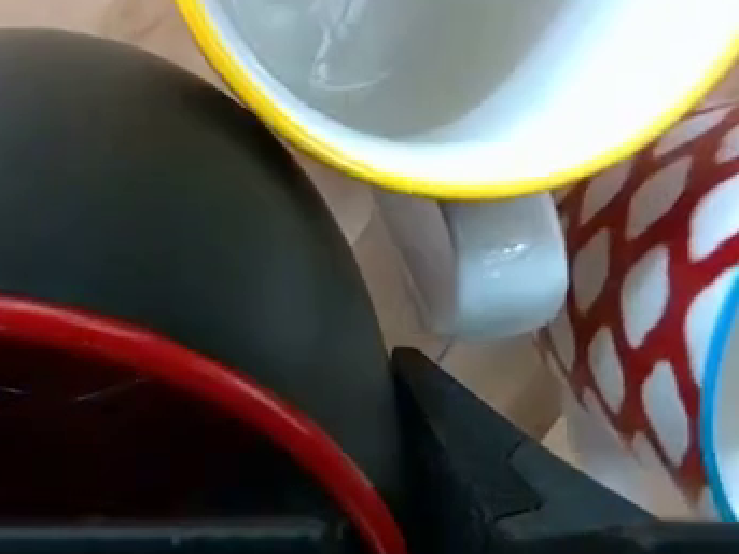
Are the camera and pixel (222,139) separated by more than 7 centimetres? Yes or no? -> yes
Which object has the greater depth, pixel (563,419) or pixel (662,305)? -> Of pixel (563,419) and pixel (662,305), the more distant from the viewpoint is pixel (563,419).
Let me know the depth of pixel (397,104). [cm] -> The photo places pixel (397,104) at a depth of 17.4 centimetres.
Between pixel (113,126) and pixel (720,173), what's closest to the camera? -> In this photo, of pixel (113,126) and pixel (720,173), the one closer to the camera is pixel (113,126).
